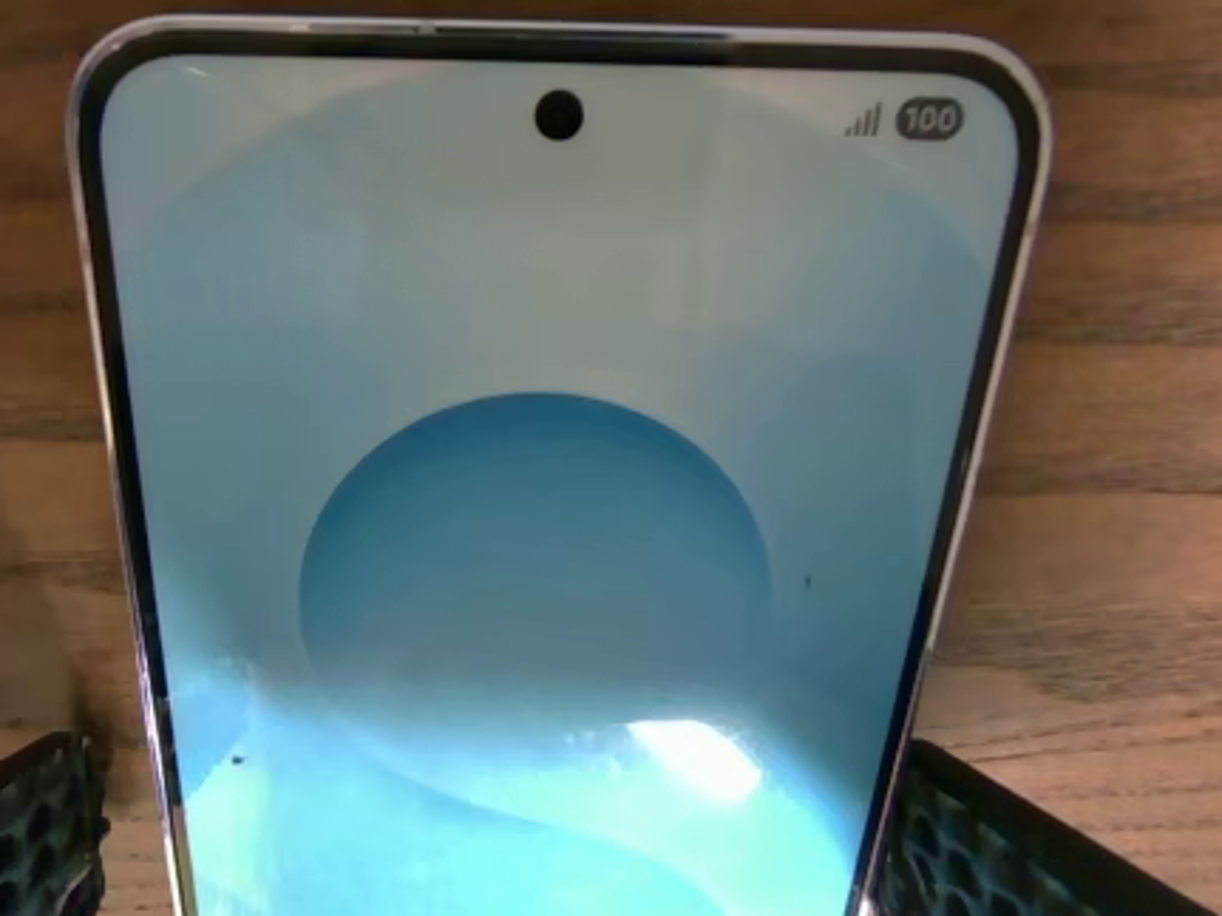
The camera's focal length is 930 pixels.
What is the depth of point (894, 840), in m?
0.090
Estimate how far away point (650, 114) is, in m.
0.066
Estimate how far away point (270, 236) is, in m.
0.069
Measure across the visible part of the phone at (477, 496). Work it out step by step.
Real size ≈ 7.2 cm
Opposite edges: (117, 496), (968, 496)
Apparent size = 968 - 117 = 851 px
